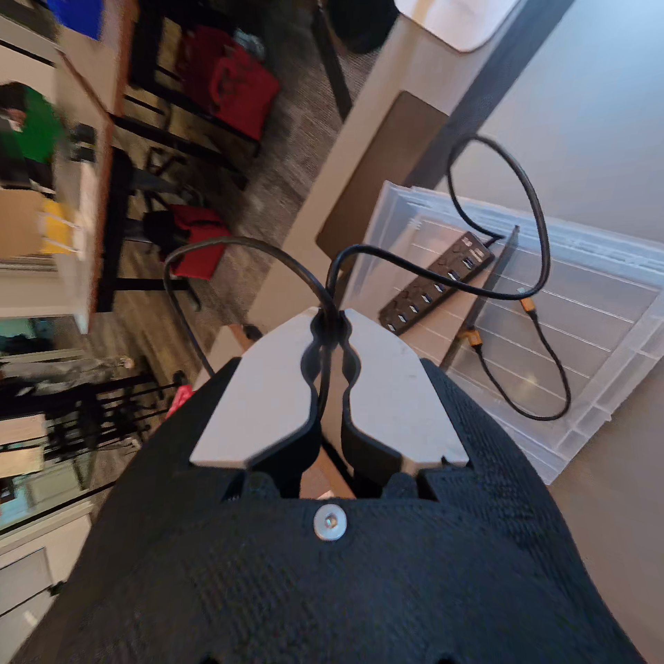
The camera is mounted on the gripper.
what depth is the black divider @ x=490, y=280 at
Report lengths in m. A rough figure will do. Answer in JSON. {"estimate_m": 0.3}
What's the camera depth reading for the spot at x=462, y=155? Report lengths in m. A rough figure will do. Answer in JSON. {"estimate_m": 0.4}
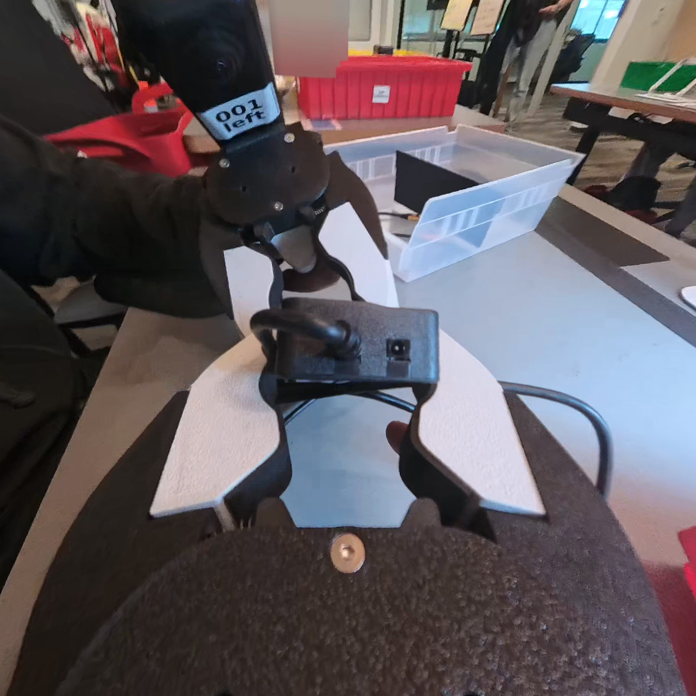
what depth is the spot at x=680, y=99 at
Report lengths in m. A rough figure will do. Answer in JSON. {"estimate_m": 1.3}
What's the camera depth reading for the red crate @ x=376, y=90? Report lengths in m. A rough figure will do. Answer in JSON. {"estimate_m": 0.7}
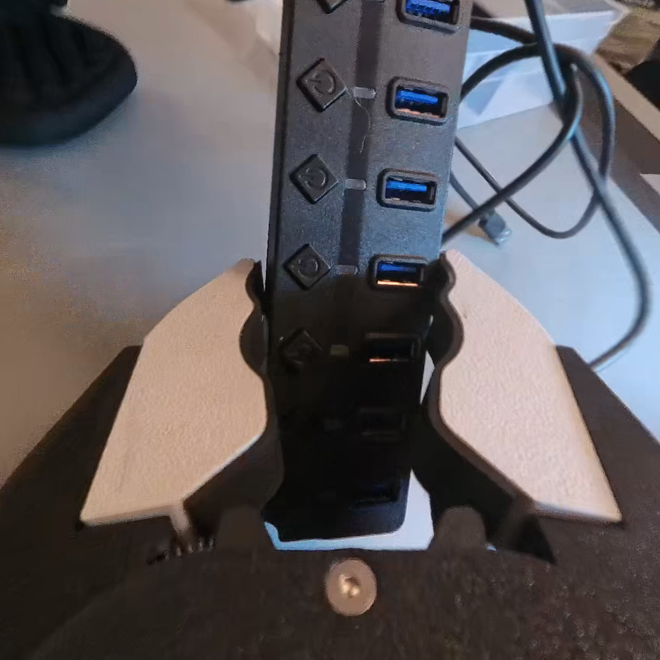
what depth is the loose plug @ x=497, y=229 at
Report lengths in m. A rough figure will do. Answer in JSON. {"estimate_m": 0.3}
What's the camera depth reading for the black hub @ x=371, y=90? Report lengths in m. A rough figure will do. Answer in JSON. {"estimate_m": 0.1}
